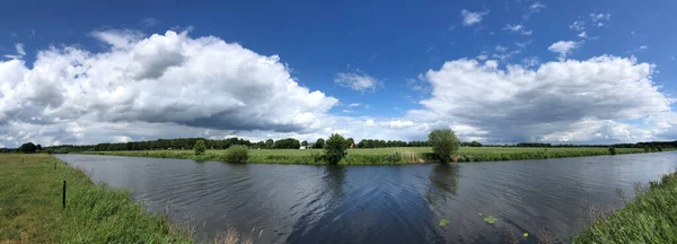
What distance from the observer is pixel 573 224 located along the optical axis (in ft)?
49.0

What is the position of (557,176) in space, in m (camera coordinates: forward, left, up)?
(35.09, -27.86, -6.95)

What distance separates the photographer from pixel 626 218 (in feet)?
29.6

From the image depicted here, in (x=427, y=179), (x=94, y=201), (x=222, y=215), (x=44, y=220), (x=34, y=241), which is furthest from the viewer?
(x=427, y=179)

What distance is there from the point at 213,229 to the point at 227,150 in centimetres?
5987

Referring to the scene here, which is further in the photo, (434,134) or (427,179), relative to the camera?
(434,134)

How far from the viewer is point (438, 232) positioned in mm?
13914

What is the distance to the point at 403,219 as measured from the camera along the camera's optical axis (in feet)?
54.1

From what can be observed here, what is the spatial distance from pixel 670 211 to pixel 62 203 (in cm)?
2380

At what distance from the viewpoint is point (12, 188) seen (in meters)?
17.0

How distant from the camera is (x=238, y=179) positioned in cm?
3584

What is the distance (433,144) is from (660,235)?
55678 millimetres

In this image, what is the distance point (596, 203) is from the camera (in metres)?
19.6

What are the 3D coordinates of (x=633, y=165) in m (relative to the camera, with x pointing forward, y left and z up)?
(50.75, -54.17, -7.97)

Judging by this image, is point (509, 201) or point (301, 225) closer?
point (301, 225)

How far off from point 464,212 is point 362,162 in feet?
124

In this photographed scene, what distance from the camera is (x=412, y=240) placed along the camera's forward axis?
13.0m

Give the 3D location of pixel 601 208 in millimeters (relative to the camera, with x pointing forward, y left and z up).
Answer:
(17562, -16737, -5484)

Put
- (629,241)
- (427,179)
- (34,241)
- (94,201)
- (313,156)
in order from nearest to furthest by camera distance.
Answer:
(629,241), (34,241), (94,201), (427,179), (313,156)

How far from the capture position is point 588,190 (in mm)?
25422

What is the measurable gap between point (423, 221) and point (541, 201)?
1128 cm

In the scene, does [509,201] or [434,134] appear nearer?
[509,201]

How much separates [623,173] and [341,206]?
143 feet
